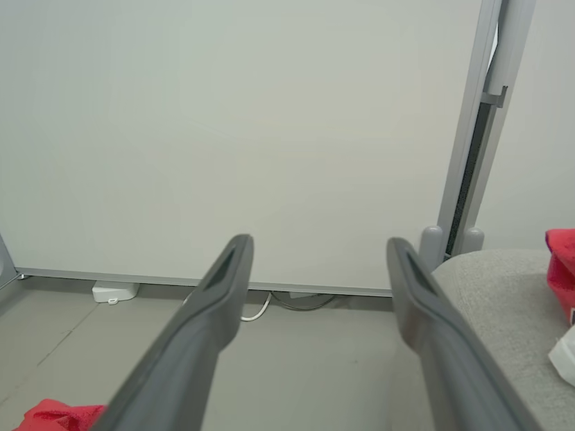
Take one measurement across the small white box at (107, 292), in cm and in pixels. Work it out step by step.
Real size ≈ 9.8 cm
Endpoints: (92, 291), (136, 294)
Apparent size = √((136 - 92)² + (294 - 291)²) = 44 px
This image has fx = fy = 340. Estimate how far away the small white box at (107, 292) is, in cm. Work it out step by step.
Distance from the camera = focal length · real size / apparent size = 340 · 9.8 / 44 = 75.7 cm
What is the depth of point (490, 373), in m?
0.063
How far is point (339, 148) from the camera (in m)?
0.605
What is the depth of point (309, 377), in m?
0.637
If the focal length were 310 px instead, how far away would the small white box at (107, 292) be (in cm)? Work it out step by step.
Distance from the camera = focal length · real size / apparent size = 310 · 9.8 / 44 = 69.0 cm
